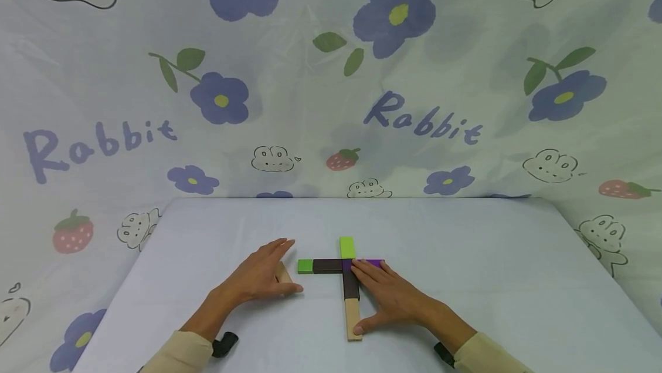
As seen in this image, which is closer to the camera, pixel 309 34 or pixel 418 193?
pixel 309 34

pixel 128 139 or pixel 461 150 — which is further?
pixel 461 150

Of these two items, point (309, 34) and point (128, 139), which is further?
point (128, 139)

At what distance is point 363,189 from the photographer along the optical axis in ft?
2.309

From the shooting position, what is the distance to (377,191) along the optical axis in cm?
71.3

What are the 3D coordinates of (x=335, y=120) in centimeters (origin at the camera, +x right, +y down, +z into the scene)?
(0.8, -13.9, 52.2)

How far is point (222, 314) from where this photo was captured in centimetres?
41.5

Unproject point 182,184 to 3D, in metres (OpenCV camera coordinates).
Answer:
(-0.372, -0.005, 0.680)

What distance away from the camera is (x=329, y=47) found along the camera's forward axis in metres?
0.416

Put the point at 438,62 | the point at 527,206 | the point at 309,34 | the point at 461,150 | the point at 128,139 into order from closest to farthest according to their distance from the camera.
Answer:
the point at 309,34, the point at 438,62, the point at 128,139, the point at 461,150, the point at 527,206

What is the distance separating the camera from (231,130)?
540 mm

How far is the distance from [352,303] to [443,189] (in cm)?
39.6

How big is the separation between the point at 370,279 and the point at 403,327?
99mm

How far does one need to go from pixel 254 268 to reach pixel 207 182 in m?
0.315

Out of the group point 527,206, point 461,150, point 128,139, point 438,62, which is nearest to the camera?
point 438,62

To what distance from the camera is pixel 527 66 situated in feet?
1.519

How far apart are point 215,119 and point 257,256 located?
0.297m

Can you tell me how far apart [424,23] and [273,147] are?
1.159 feet

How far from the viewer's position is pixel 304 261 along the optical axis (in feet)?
1.868

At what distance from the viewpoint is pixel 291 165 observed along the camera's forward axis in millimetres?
622

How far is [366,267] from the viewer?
536 millimetres

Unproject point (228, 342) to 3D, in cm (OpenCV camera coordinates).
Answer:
(-16.9, 28.4, 44.0)

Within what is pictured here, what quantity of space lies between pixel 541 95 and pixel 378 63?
31.5 cm
